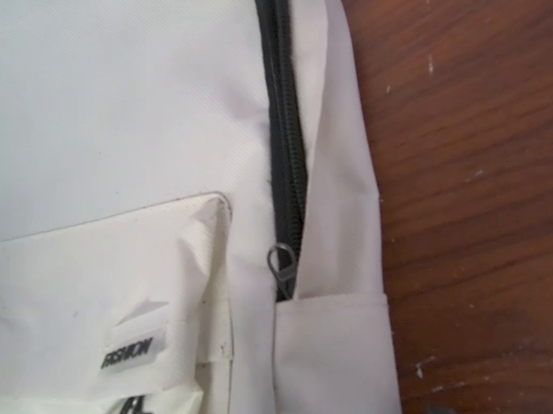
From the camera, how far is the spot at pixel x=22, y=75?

Close to 21.3 cm.

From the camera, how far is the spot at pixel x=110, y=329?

Close to 15.9 cm.

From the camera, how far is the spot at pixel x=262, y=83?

Close to 16.0 cm.

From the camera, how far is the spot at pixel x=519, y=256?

Close to 14.3 cm.

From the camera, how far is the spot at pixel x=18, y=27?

Close to 21.6 cm.

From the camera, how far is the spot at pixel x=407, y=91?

Close to 17.1 cm.

